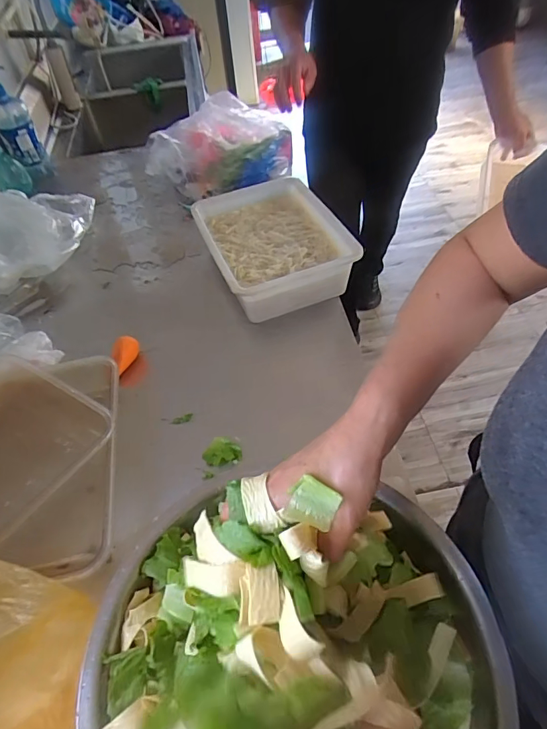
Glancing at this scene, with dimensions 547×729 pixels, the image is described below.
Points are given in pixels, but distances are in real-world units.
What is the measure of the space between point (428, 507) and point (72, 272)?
116.2cm

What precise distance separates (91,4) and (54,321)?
3.344 feet

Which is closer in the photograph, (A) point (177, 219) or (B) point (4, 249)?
(B) point (4, 249)

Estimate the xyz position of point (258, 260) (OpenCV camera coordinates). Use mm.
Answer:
(-28, -196, 835)

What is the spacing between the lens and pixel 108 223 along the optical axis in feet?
3.474

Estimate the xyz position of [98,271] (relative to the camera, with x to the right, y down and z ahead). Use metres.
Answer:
(-0.375, -0.199, 0.944)

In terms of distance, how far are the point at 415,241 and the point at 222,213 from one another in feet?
4.502

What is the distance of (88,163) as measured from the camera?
1.215 m

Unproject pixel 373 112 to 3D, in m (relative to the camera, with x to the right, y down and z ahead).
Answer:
(0.294, -0.744, 1.302)

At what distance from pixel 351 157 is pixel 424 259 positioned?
73.6 cm

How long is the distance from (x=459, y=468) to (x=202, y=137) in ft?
3.918

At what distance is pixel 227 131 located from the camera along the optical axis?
3.084 ft

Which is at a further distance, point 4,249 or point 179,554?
point 4,249

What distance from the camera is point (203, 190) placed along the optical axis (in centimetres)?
103.3

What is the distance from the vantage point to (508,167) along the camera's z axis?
4.043 ft

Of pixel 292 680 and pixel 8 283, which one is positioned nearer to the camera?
pixel 292 680

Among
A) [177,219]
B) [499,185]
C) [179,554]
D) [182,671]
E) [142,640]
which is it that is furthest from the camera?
[499,185]

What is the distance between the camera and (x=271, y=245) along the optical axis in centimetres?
85.6

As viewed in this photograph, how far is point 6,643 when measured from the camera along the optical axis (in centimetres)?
42.2

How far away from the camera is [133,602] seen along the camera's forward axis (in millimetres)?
445

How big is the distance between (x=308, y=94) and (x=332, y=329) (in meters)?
0.601

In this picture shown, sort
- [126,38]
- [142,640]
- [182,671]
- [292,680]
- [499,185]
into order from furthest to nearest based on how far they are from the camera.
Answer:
[126,38] > [499,185] > [142,640] > [182,671] > [292,680]

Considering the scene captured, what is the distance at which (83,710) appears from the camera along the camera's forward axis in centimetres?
37.9
